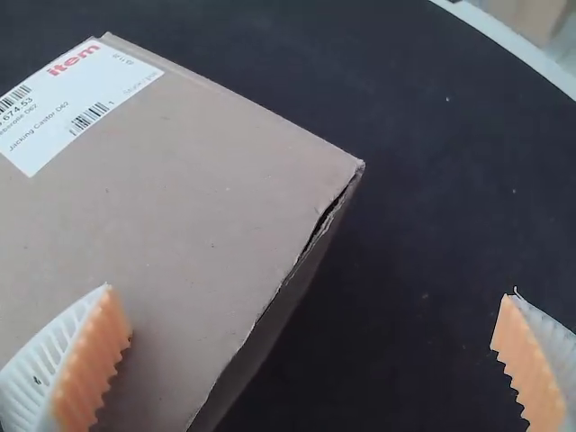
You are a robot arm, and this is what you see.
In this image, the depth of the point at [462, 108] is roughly 15.2 in.
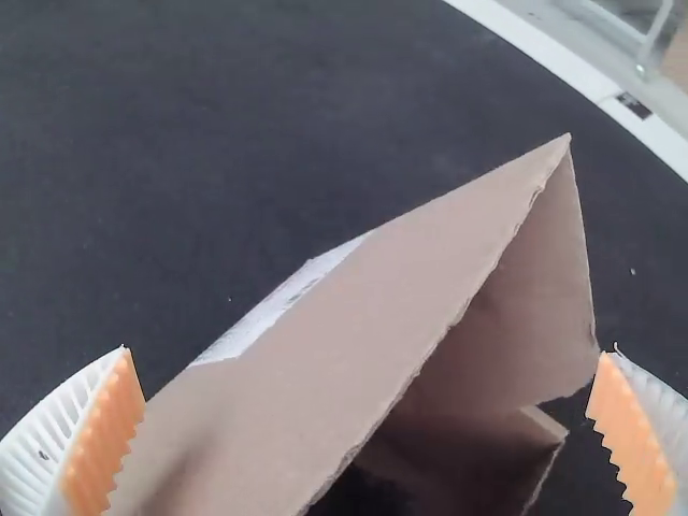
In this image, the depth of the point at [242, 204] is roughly 14.7 in.
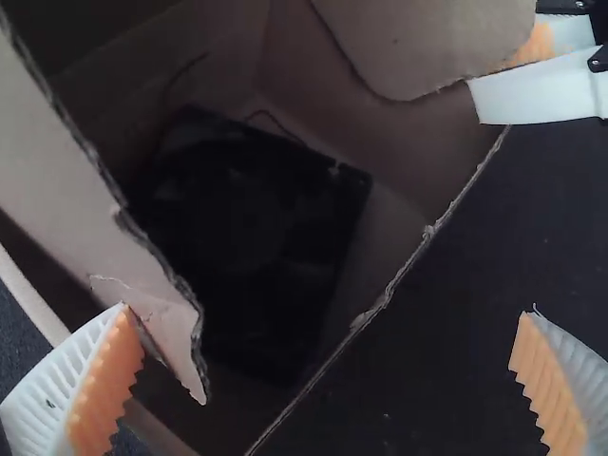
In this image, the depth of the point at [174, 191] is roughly 9.3 in.
